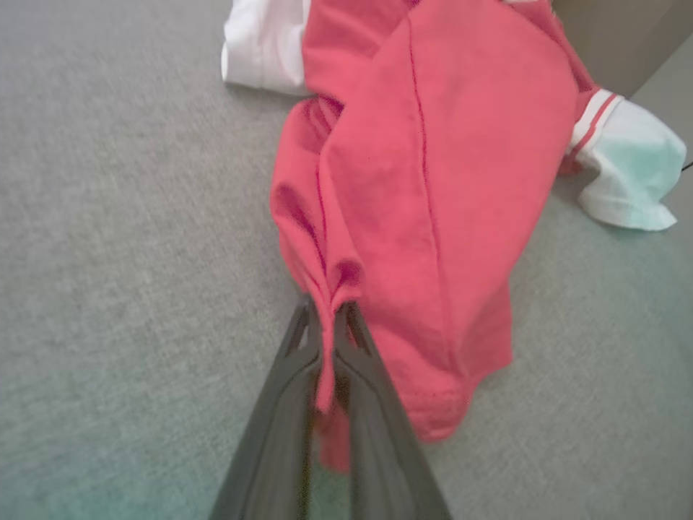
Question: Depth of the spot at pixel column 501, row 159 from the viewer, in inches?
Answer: I'd estimate 5.2 in.

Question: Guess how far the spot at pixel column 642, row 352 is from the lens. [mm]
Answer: The depth is 200 mm.

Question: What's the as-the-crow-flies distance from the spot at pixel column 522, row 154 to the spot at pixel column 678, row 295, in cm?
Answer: Around 22.1 cm, point to point.

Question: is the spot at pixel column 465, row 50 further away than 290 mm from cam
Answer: no

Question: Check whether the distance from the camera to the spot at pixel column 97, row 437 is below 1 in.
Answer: no

